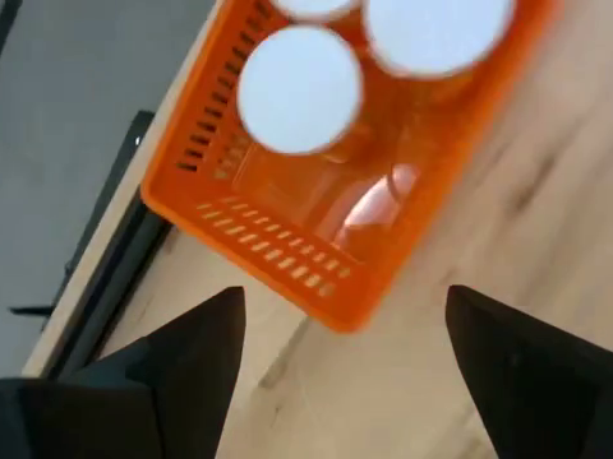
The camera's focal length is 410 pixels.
**Question:** Out of the surface at (x=431, y=143) and the surface at (x=167, y=421), which one is the farther away?
**Answer:** surface at (x=431, y=143)

**Question:** Which is farther out, the surface at (x=194, y=366) or the basket at pixel (x=335, y=291)?
**Answer:** basket at pixel (x=335, y=291)

**Question:** what's the gap in depth from the surface at (x=88, y=346) to the surface at (x=139, y=125)
(Unit: metres) Just the number.
**Answer:** 0.376

